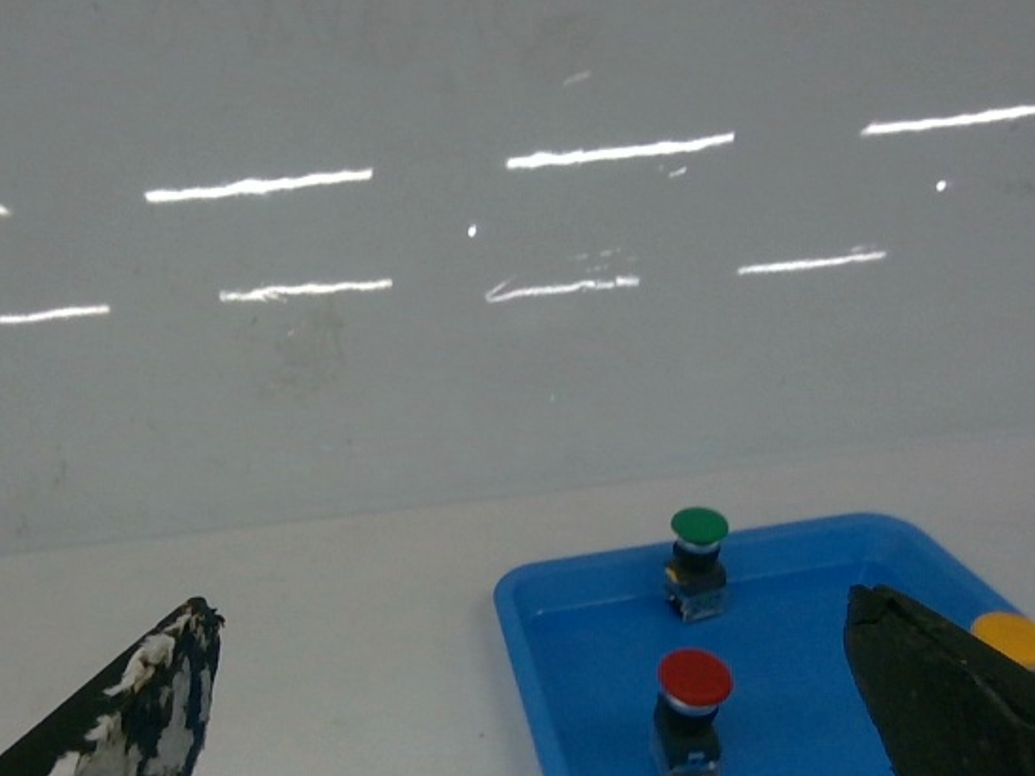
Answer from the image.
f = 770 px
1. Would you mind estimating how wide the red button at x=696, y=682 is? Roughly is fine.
4 cm
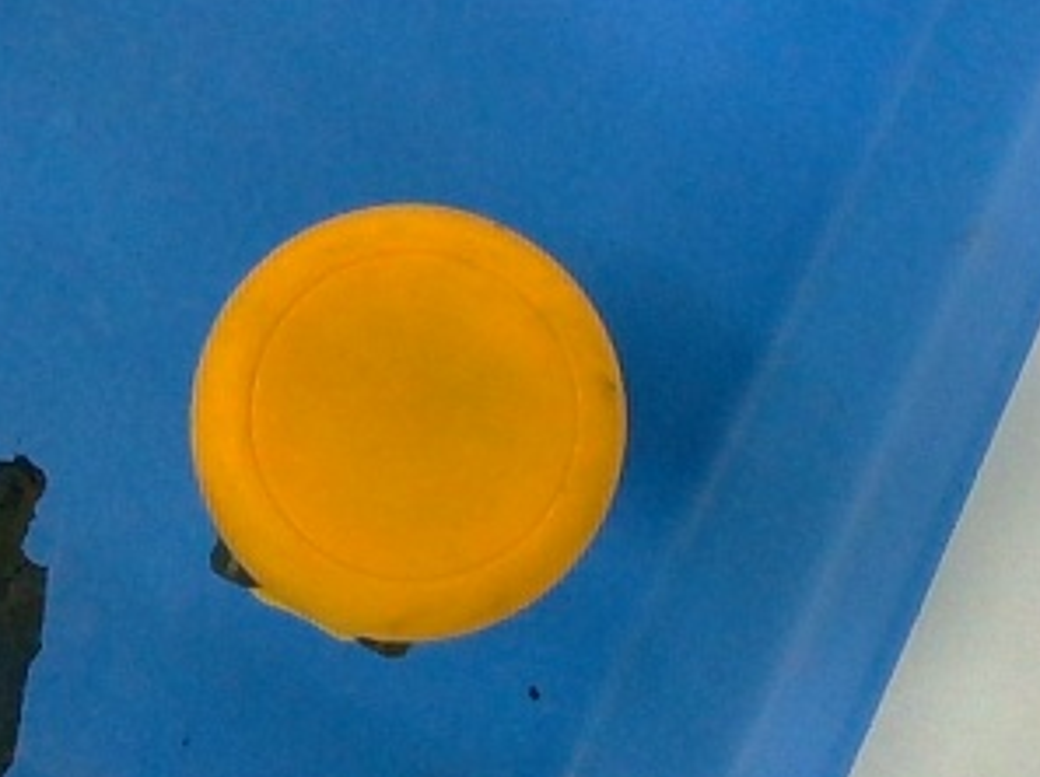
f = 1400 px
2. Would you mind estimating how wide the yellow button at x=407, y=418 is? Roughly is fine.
4 cm
